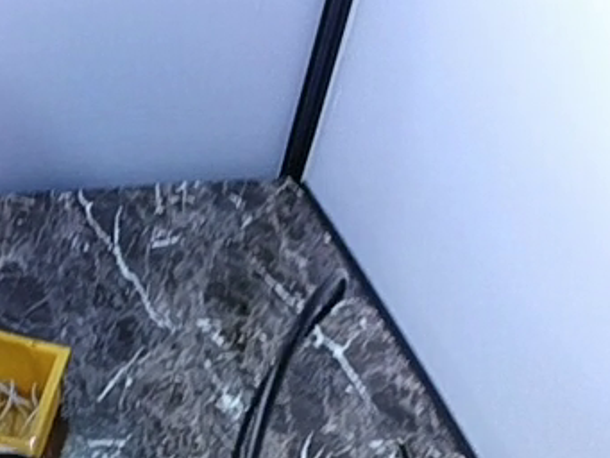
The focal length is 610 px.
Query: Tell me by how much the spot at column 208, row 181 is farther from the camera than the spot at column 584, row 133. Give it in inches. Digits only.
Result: 16
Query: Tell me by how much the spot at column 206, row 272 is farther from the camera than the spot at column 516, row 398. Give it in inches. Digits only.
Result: 6
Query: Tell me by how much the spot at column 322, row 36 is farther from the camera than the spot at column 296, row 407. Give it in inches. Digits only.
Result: 10
